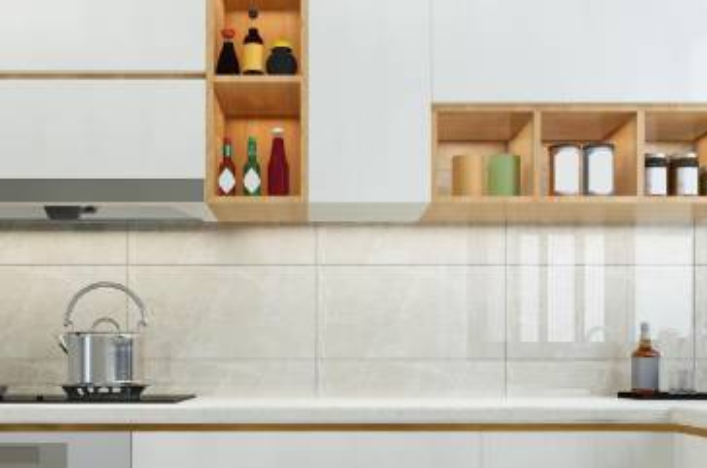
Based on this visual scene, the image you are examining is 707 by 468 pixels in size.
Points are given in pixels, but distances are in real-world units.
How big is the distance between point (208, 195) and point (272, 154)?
289mm

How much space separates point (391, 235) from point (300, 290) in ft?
1.16

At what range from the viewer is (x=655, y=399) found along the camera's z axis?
3138mm

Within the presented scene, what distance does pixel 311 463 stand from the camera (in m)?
2.71

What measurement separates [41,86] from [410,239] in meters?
1.27

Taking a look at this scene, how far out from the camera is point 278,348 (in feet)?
11.0

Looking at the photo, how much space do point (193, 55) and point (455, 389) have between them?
1369mm

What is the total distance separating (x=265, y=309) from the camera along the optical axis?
3369mm

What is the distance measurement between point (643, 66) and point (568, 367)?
101 centimetres

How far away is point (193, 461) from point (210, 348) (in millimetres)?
688

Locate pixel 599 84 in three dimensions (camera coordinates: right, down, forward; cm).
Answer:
(72, -44, 305)

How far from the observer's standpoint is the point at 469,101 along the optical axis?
9.97 feet

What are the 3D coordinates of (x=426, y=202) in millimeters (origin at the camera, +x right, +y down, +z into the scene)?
(216, -91, 3039)

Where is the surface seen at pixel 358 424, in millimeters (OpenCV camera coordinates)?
(13, 514, 2724)

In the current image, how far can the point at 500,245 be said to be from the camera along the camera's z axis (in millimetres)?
3420

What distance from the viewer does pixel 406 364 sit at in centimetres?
337

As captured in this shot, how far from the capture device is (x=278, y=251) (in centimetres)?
339

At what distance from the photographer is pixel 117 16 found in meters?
3.01
